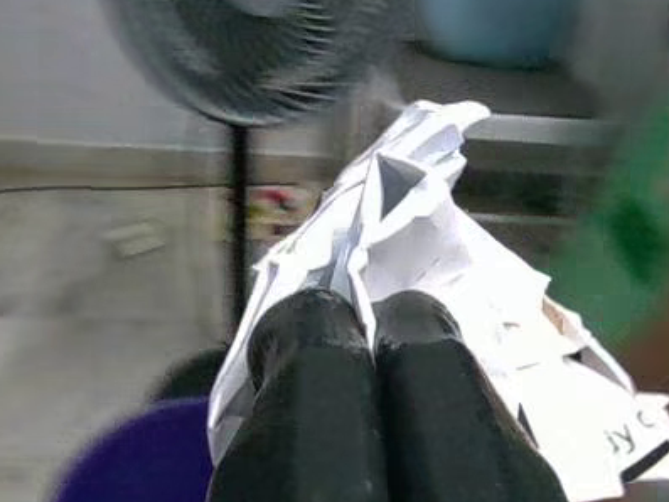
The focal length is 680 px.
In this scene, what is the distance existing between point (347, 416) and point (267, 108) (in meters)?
0.565

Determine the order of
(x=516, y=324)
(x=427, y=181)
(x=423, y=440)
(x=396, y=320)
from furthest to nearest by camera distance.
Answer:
1. (x=516, y=324)
2. (x=427, y=181)
3. (x=396, y=320)
4. (x=423, y=440)

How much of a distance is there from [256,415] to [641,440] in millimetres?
89

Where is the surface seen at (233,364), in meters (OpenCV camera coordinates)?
(-0.016, 0.018, 0.107)

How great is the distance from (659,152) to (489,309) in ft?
2.944

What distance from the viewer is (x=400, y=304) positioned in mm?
94

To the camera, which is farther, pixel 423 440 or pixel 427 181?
pixel 427 181

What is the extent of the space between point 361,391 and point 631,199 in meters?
0.992

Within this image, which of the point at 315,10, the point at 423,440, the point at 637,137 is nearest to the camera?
the point at 423,440

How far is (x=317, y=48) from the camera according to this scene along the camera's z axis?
595 mm

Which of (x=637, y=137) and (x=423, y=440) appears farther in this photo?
(x=637, y=137)

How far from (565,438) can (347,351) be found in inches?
2.61

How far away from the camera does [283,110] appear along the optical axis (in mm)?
609

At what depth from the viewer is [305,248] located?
0.365ft

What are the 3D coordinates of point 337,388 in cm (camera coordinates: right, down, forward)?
(0.0, 1.4, 6.7)

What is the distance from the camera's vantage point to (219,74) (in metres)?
0.592

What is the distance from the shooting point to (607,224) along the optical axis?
3.344 ft

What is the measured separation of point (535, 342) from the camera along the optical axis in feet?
0.449

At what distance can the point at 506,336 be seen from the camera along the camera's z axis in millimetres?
133

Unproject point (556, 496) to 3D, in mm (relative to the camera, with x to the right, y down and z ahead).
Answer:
(21, 23, 64)

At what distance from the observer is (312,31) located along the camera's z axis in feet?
1.927
